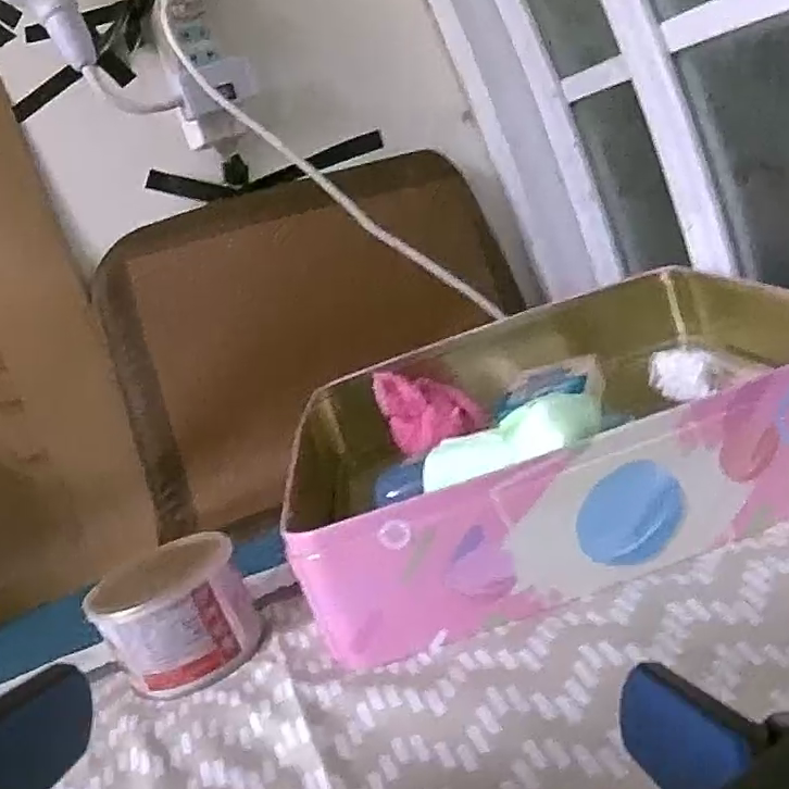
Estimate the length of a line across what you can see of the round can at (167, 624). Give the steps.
Real size ≈ 7.3 cm
Opposite edges: (114, 655), (245, 581)
Apparent size = √((245 - 114)² + (655 - 581)²) = 150 px
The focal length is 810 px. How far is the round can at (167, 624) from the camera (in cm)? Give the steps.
Distance = focal length × real size / apparent size = 810 × 7.3 / 150 = 39.4 cm
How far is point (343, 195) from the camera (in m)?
0.588
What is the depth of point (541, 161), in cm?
68.1
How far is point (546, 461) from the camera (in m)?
0.306
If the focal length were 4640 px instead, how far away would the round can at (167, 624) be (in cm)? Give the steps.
Distance = focal length × real size / apparent size = 4640 × 7.3 / 150 = 225.8 cm
